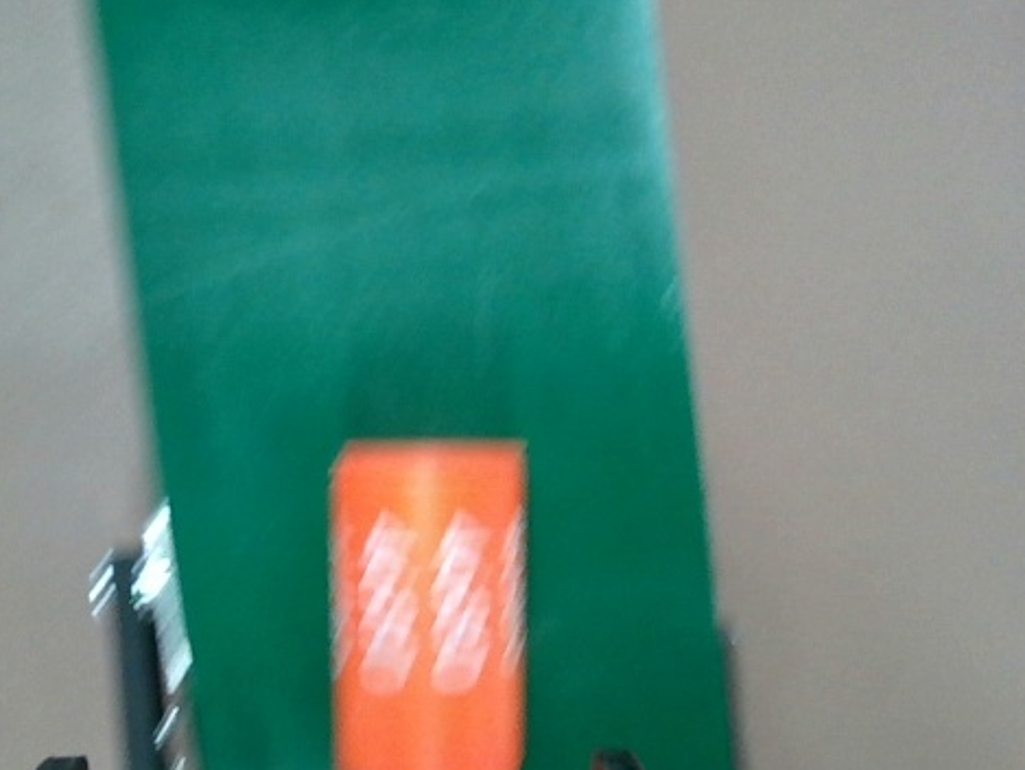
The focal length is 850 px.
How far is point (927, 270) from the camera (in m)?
0.310
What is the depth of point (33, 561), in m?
0.288
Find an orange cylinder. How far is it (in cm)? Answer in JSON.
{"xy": [429, 628], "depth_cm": 19.7}
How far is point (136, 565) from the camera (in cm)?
25.4
